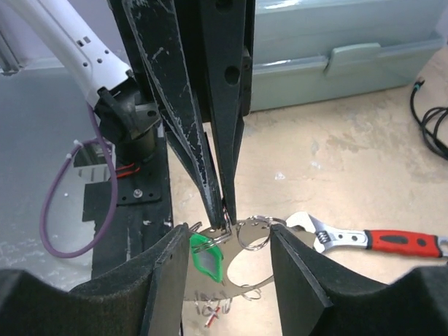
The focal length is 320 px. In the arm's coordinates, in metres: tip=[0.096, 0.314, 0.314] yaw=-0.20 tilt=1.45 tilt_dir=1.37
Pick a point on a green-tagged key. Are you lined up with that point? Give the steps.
Green-tagged key: pixel (208, 258)
Going straight down, the gripper lands at: (226, 267)
Error right in the picture ≈ -0.011 m
Error up in the picture ≈ 0.004 m
Picture right, in the arm's axes = (cos(yaw), sin(yaw)) = (cos(-0.20), sin(-0.20)) = (0.980, -0.199)
Picture up, in the arm's axes = (-sin(yaw), cos(yaw)) = (0.199, 0.980)
Move = error right · picture right + error up · picture up = -0.011 · (0.980, -0.199) + 0.004 · (0.199, 0.980) = (-0.010, 0.006) m
Goal = tip + move = (0.096, 0.314) + (-0.010, 0.006) = (0.086, 0.320) m
Length of the move = √((-0.010)² + 0.006²) = 0.012 m
Lined up (within 0.02 m)? 0.012 < 0.02, so yes
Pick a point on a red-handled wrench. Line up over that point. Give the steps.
Red-handled wrench: pixel (395, 241)
Going straight down, the gripper lands at: (226, 267)
Error right in the picture ≈ 0.245 m
Error up in the picture ≈ 0.114 m
Picture right, in the arm's axes = (cos(yaw), sin(yaw)) = (cos(-0.20), sin(-0.20)) = (0.980, -0.199)
Picture up, in the arm's axes = (-sin(yaw), cos(yaw)) = (0.199, 0.980)
Move = error right · picture right + error up · picture up = 0.245 · (0.980, -0.199) + 0.114 · (0.199, 0.980) = (0.263, 0.063) m
Goal = tip + move = (0.096, 0.314) + (0.263, 0.063) = (0.359, 0.377) m
Length of the move = √(0.263² + 0.063²) = 0.270 m
Lined up to begin with (within 0.02 m)? 0.270 ≥ 0.02, so no
